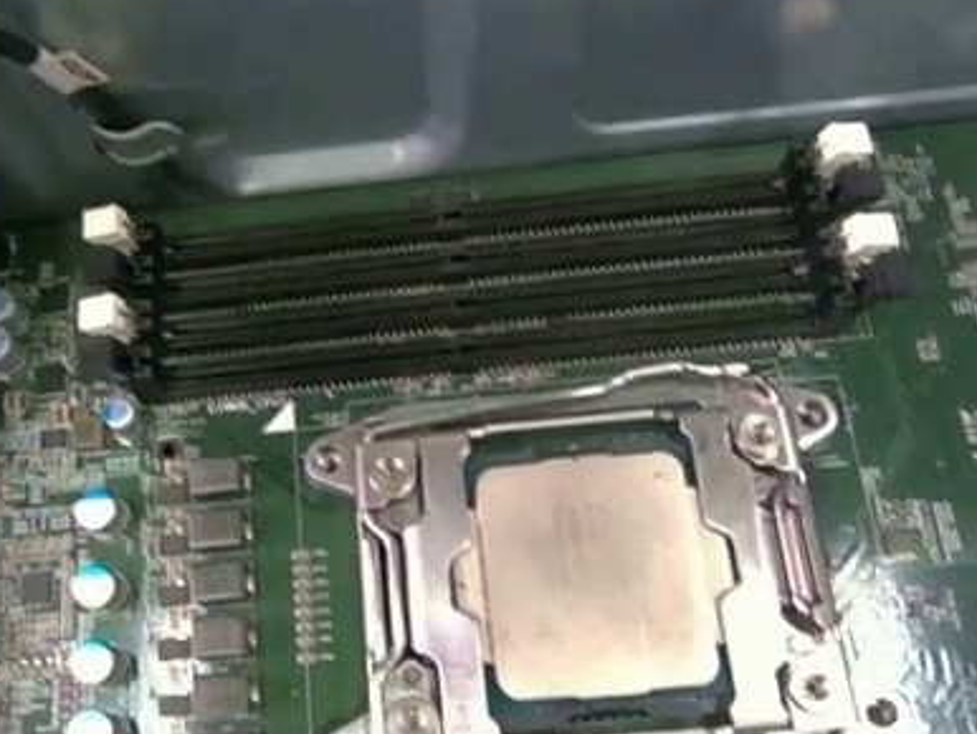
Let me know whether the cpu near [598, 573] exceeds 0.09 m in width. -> no
